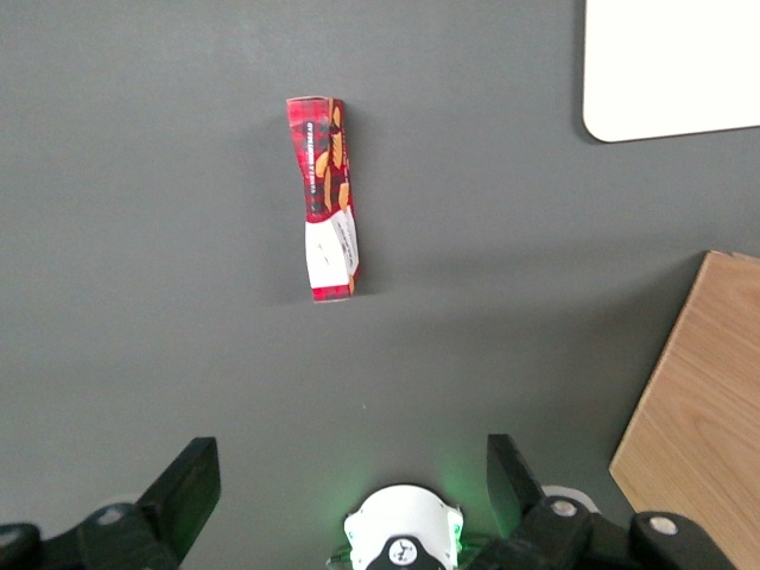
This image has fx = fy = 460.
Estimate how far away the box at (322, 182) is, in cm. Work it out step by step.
Actual size ≈ 21.9 cm
Opposite edges: (314, 96), (334, 299)
Size in pixels = √((334 - 314)² + (299 - 96)²) = 204 px
Depth = focal length · actual size / size in pixels = 460 · 21.9 / 204 = 49.4 cm
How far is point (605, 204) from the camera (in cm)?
57.3
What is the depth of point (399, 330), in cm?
63.2
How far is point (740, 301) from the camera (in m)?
0.523
